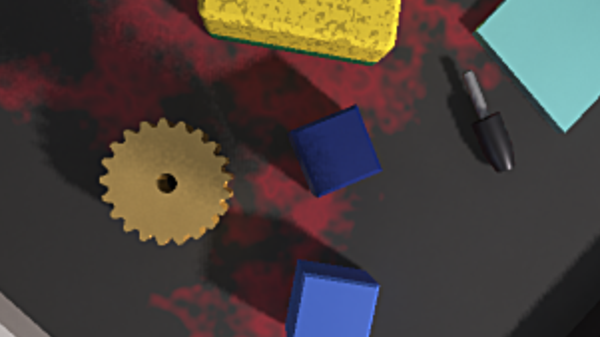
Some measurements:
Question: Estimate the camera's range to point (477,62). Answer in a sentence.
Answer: I'd estimate 7.5 inches.

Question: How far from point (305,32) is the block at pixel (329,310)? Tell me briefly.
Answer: Close to 3.4 inches.

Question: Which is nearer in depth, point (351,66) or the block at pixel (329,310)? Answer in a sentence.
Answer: It looks like the block at pixel (329,310) is nearer.

